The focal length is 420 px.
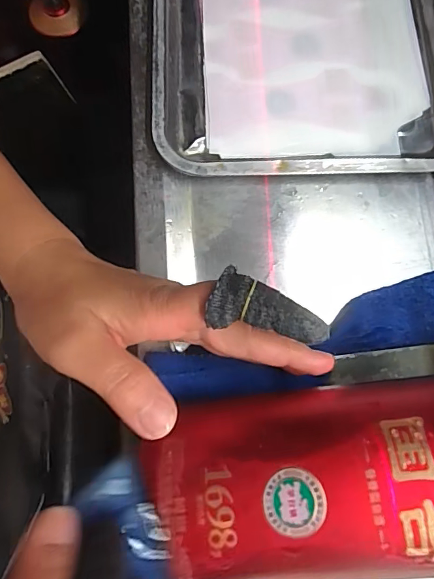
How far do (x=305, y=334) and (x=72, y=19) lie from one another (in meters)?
0.565

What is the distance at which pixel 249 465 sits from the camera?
8.20 inches

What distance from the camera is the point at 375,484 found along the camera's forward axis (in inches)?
7.63

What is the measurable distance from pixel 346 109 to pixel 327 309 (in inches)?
6.60

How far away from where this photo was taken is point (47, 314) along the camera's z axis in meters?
0.207

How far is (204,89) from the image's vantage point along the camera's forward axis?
0.328m

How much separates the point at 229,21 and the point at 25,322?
0.289 m

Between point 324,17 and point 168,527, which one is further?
point 324,17

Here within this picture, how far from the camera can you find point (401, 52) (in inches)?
13.06

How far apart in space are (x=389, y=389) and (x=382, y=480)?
0.046 metres

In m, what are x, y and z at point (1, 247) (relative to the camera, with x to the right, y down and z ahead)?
(-0.122, -0.028, 0.250)

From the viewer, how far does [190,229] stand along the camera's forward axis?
0.325 metres

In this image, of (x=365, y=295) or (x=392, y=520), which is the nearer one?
(x=392, y=520)

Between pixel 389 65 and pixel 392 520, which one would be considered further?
pixel 389 65

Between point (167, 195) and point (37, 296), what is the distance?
136 millimetres

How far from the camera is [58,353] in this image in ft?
0.656

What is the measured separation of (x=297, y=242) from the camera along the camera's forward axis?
0.329 metres

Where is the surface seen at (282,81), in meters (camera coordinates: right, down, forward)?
(0.056, -0.178, 0.329)

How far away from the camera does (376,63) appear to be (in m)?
0.333

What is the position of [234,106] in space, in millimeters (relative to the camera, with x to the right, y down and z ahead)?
(15, -152, 323)

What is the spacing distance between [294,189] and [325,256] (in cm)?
5.9
